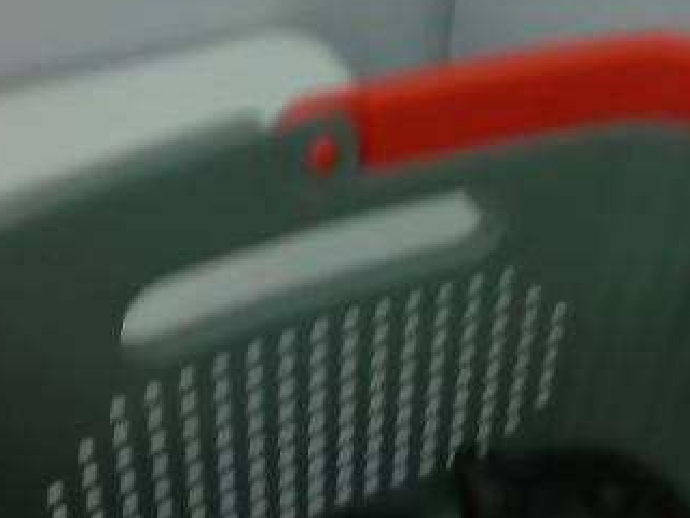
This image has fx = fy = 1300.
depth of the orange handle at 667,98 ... 14.1 inches.
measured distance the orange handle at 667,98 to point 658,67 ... 0.4 inches.
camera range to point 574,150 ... 14.2 inches.
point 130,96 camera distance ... 25.9 inches.
